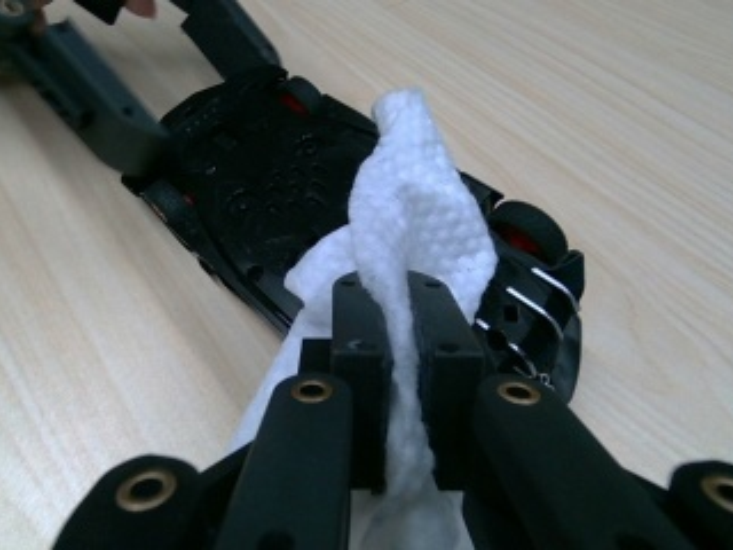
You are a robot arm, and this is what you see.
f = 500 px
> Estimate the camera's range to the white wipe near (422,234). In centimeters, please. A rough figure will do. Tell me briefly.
That's 10 centimetres.
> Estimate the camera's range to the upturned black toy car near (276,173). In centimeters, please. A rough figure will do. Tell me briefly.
That's 15 centimetres.
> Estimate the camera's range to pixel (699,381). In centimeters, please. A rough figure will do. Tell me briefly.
That's 15 centimetres.
